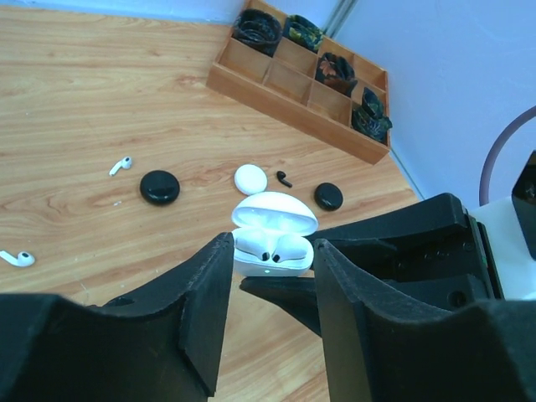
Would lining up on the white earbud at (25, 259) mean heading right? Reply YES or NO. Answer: NO
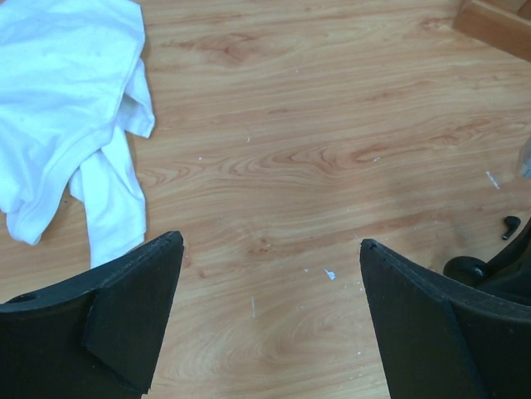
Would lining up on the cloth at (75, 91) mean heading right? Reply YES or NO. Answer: NO
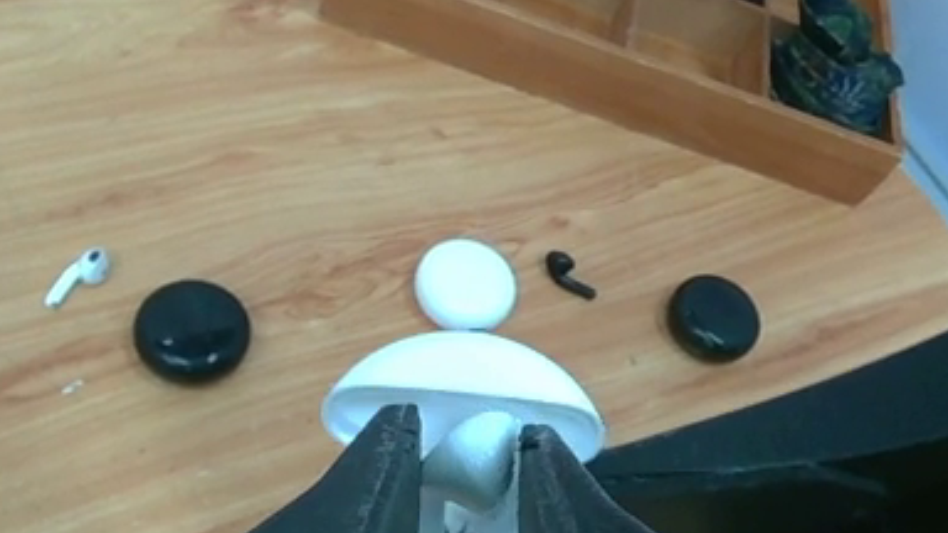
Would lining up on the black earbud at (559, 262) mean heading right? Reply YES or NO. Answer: YES
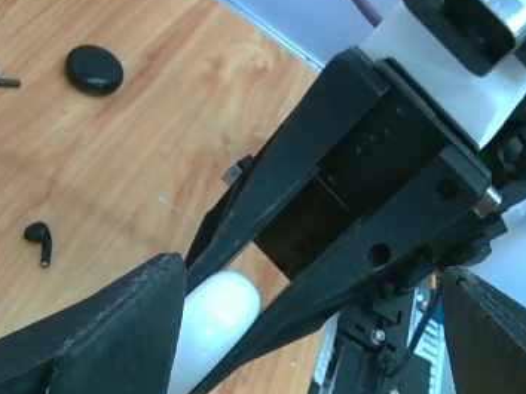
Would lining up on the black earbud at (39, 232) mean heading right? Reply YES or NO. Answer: NO
